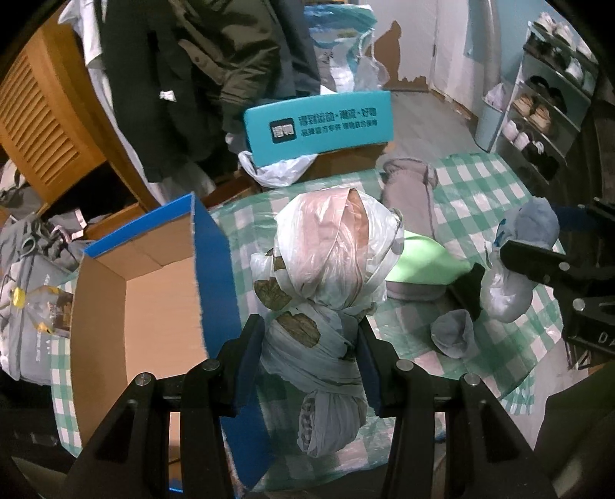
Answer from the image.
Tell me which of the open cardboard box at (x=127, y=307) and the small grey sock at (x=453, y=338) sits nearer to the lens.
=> The small grey sock.
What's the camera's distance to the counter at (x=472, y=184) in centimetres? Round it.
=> Roughly 35 cm.
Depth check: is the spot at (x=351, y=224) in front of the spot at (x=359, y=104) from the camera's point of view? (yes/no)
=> Yes.
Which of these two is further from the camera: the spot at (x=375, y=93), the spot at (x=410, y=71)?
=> The spot at (x=410, y=71).
